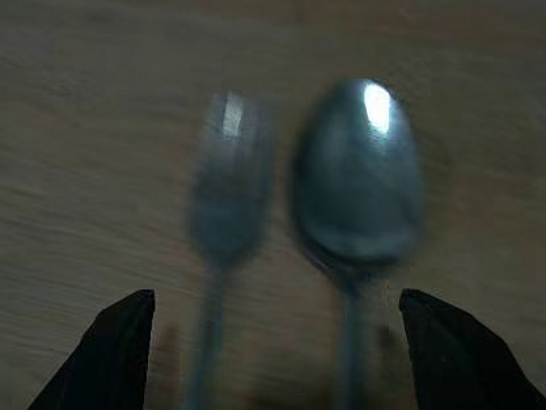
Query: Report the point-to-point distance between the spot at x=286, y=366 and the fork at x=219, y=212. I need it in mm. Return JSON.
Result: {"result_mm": 45}
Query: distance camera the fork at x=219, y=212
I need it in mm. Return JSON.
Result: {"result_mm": 144}
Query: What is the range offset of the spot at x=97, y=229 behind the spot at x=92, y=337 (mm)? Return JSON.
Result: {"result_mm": 59}
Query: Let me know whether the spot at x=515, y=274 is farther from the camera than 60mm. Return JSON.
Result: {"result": true}
